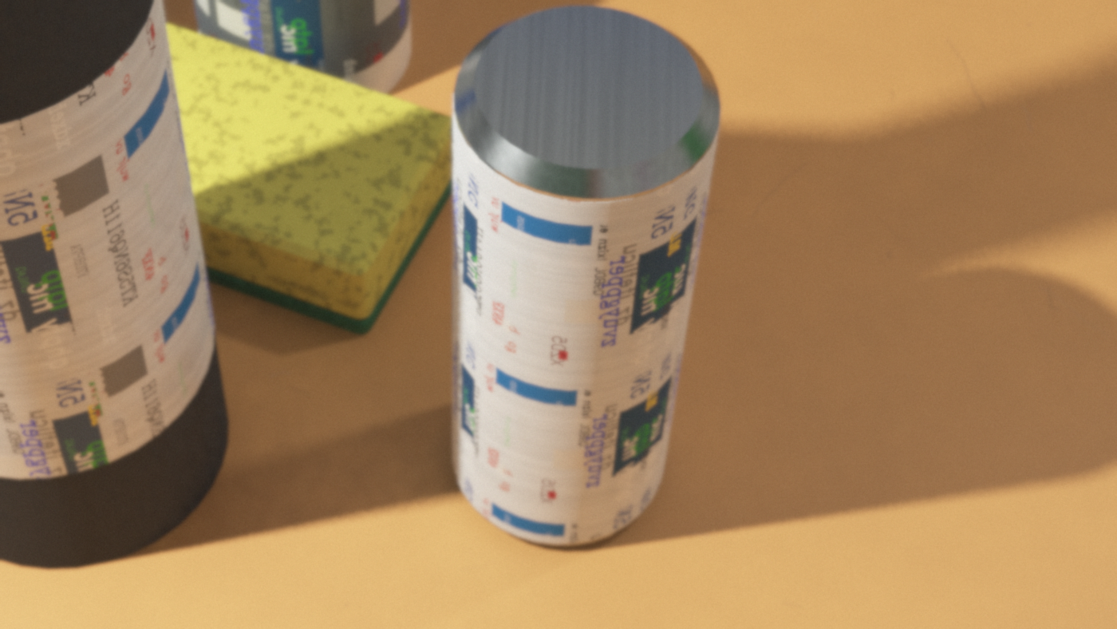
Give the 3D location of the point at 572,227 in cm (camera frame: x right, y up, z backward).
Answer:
(0.3, 1.7, -36.3)

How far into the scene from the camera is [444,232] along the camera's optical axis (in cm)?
52.1

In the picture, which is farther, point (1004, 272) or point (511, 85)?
point (1004, 272)

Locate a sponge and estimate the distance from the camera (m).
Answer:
(306,179), 0.493 m

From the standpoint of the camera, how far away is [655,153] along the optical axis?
1.179 ft

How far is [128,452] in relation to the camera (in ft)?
1.391

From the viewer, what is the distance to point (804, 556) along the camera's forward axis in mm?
462

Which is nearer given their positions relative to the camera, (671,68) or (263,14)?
(671,68)

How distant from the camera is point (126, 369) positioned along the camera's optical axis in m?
0.403

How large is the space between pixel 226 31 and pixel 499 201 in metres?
0.187

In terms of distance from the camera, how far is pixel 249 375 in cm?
48.8

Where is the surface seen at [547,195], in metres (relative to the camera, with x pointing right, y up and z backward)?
(-0.002, 0.022, -0.358)

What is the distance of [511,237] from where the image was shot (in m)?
0.372

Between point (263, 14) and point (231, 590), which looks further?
point (263, 14)

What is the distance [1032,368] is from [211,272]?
0.720 feet

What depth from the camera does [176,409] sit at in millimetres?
429

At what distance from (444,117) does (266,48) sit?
0.056m

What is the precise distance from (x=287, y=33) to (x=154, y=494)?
0.142 m
